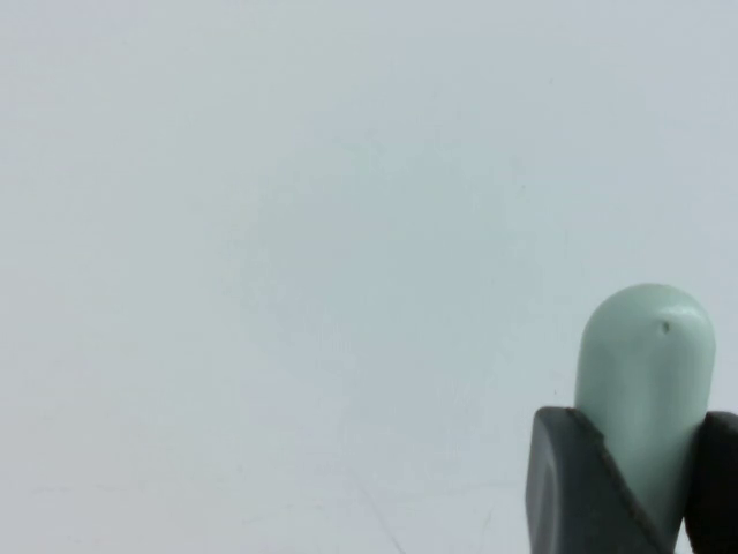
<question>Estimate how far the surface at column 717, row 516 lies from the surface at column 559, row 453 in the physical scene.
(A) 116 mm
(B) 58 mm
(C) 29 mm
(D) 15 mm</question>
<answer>(C) 29 mm</answer>
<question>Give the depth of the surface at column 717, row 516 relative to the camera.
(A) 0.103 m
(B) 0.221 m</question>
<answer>(A) 0.103 m</answer>
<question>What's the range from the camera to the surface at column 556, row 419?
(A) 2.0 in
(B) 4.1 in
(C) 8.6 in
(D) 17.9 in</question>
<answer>(B) 4.1 in</answer>
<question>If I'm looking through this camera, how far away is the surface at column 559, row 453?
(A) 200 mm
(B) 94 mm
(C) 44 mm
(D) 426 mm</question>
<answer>(B) 94 mm</answer>
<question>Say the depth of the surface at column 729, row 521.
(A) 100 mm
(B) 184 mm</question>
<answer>(A) 100 mm</answer>
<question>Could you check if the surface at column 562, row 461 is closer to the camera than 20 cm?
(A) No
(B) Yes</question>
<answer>(B) Yes</answer>
